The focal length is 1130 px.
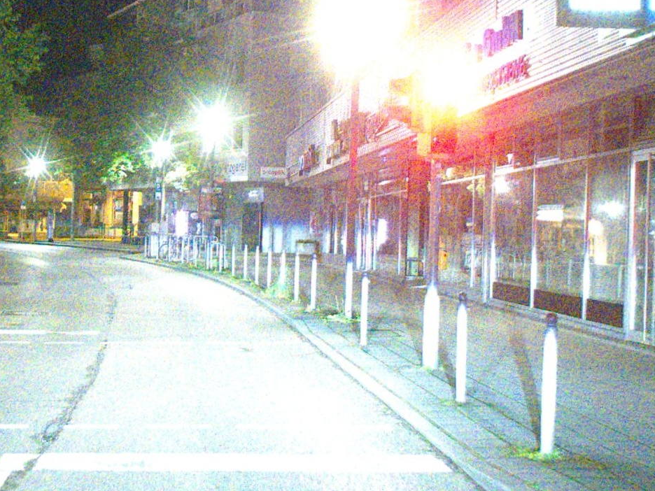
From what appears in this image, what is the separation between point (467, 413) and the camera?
9.28 m

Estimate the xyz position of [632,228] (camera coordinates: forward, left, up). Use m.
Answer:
(15.66, -4.08, 0.22)

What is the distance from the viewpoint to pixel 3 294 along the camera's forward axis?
78.8ft

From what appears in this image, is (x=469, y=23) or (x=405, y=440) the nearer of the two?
(x=405, y=440)

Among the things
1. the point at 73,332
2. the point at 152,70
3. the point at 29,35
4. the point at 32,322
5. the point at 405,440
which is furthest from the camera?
the point at 152,70

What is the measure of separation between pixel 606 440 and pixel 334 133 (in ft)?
79.9

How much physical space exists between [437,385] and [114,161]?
4291 cm

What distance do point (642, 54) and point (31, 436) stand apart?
7807 millimetres

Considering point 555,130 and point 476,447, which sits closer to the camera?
point 476,447

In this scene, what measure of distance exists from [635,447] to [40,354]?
750 cm

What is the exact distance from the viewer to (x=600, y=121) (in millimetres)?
17258

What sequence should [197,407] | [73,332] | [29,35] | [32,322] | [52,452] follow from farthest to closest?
1. [29,35]
2. [32,322]
3. [73,332]
4. [197,407]
5. [52,452]

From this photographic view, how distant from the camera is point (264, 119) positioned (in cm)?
5376

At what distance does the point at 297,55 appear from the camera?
4388 centimetres

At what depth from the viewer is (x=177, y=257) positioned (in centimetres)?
4132

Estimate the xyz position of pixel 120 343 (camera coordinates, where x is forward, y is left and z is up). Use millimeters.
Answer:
(14510, 2692, -1223)

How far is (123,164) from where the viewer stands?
53661 mm

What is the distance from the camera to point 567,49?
46.6 ft

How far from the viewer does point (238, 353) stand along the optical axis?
44.5 feet

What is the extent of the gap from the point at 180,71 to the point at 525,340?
3863 centimetres

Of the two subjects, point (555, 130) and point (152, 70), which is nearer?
point (555, 130)

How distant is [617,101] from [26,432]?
11592 millimetres

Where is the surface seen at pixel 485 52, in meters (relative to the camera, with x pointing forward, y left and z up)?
(17.36, -2.37, 2.80)
